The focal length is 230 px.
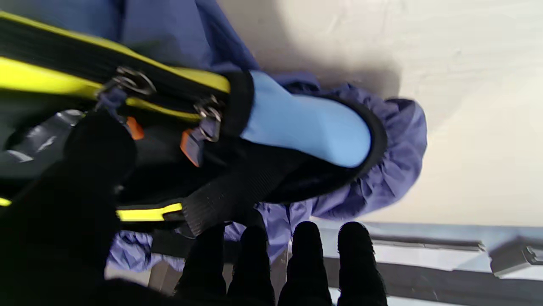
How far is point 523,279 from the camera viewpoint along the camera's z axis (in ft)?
1.247

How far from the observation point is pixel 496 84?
0.469 ft

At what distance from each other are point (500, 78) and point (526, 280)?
45.9 centimetres

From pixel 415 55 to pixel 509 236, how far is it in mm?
470

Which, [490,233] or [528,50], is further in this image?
[490,233]

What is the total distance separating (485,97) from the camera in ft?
0.507

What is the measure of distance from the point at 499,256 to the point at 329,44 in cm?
50.8

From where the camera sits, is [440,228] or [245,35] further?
[440,228]

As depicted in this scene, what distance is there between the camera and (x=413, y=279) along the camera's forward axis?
1.402 ft

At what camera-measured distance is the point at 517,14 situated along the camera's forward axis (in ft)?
0.350

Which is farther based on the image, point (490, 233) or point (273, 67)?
point (490, 233)

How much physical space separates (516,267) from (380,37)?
0.494 metres

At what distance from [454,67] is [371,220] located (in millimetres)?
402

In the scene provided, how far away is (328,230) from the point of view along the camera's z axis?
50.3 centimetres

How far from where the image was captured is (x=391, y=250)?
0.458m

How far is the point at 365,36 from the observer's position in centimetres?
12.5

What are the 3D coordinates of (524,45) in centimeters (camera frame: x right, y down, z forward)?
(13.9, -6.0, 11.9)

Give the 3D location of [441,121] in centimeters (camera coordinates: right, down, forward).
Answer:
(14.1, -2.9, 18.0)

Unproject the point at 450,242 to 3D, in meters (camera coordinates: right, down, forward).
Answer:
(0.356, 0.158, 0.432)

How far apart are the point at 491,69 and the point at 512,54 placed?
0.011m

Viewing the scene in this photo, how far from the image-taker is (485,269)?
1.321 ft
